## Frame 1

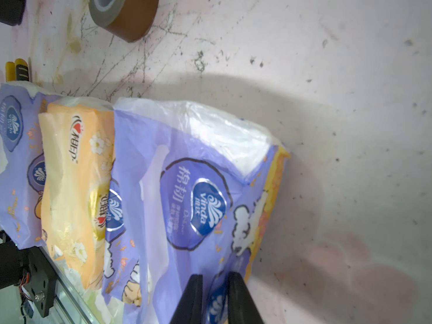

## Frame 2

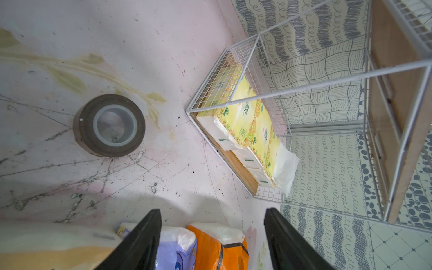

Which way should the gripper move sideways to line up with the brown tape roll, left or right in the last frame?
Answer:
left
